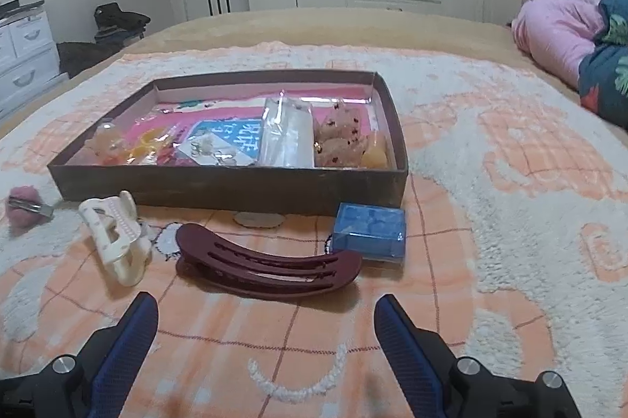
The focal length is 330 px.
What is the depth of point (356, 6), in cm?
219.7
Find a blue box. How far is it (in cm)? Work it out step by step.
Location: (368, 230)
Endpoints: (333, 228), (405, 237)
Size in the image = √((405 − 333)² + (237 − 228)²) = 73 px
Real size ≈ 4.1 cm
Depth = focal length × real size ÷ size in the image = 330 × 4.1 ÷ 73 = 18.5 cm
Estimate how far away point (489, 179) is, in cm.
23.1
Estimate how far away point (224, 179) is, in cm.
22.3
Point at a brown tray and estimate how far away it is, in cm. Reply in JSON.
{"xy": [249, 189], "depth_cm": 22.4}
